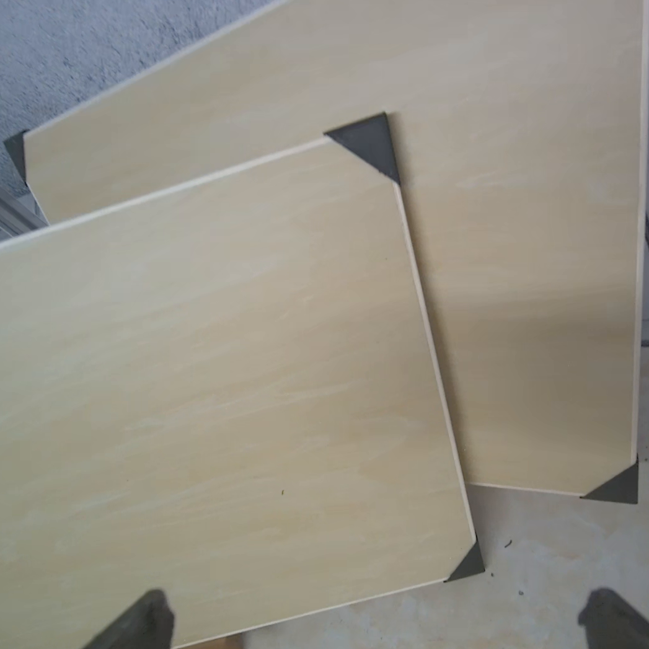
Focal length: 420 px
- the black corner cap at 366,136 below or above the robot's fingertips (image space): above
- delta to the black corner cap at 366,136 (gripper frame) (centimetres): left: 0.9, up: 8.7, forward: 15.3
